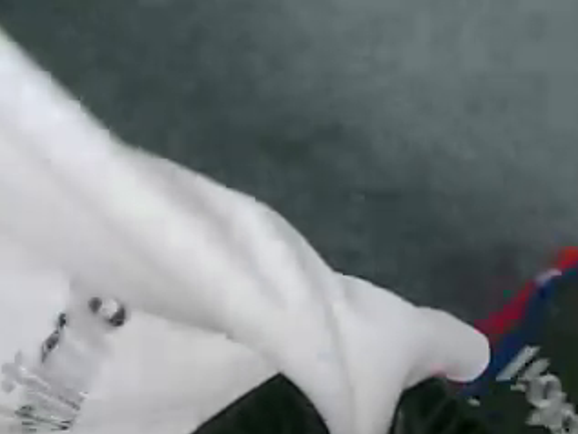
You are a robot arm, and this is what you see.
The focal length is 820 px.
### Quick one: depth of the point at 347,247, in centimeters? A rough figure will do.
Close to 35 cm.

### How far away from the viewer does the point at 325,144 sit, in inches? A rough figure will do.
14 in.

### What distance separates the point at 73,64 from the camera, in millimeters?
The point at 73,64 sits about 333 mm away.

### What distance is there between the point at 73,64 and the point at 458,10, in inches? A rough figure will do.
It's about 7 in.

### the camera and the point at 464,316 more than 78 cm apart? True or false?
False

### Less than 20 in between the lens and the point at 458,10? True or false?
True

